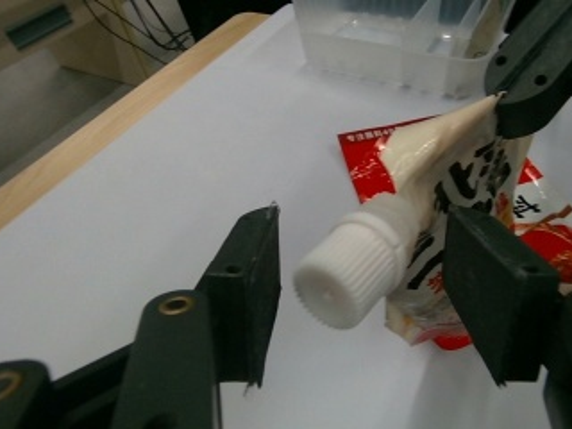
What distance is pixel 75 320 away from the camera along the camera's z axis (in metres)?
0.300

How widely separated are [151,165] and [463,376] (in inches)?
13.18

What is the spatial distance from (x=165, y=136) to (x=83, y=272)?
0.170m

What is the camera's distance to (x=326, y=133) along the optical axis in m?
0.396

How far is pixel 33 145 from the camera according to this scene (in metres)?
1.533

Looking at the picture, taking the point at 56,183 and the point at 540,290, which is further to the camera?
the point at 56,183

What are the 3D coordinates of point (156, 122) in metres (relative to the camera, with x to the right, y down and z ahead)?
(-0.145, -0.104, 0.451)

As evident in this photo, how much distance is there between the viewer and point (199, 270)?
0.311 m

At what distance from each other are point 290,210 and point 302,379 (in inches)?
5.61

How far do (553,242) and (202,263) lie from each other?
257mm

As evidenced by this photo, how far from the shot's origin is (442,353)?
0.782ft

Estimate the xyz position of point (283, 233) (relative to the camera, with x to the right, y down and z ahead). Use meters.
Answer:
(-0.001, 0.015, 0.321)

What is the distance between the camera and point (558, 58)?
0.355ft

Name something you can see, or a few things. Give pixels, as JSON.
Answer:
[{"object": "ribbed white screw cap", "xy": [347, 274]}]

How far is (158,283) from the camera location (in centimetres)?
30.9

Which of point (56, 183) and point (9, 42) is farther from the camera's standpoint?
point (9, 42)

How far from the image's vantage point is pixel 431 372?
0.233m

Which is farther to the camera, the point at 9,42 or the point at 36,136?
the point at 36,136
